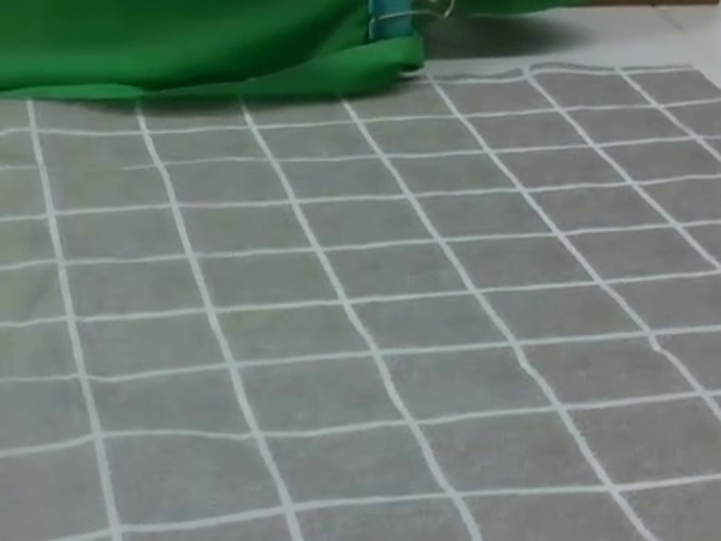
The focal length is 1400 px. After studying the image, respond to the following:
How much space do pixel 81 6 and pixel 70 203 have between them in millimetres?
116

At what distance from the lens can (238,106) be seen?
0.587 meters

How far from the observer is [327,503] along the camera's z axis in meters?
0.361

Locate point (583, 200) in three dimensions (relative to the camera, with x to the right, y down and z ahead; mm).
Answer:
(82, -25, 527)

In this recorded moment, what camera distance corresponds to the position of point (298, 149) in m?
0.553

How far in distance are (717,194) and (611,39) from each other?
0.164 m

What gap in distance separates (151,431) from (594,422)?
0.411ft

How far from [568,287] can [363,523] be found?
0.145m

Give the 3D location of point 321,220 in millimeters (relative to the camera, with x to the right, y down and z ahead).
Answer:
(-14, -18, 500)

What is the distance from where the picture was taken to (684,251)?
0.496 meters

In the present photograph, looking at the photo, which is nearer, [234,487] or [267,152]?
[234,487]

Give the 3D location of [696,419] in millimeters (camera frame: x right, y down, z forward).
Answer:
(96, 43, 406)

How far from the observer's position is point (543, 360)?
0.428m

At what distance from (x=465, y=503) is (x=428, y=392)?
2.01 inches

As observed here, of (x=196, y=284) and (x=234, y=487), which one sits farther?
(x=196, y=284)

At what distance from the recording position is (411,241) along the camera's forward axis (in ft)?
1.613

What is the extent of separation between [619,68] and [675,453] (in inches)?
11.55

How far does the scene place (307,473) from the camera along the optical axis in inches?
14.62

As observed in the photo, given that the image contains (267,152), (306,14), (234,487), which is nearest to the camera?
(234,487)

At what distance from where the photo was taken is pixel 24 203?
49.9 cm

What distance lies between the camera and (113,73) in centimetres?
58.5

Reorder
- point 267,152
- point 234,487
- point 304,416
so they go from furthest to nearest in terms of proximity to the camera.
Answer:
point 267,152 > point 304,416 > point 234,487

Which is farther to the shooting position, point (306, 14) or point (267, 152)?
point (306, 14)
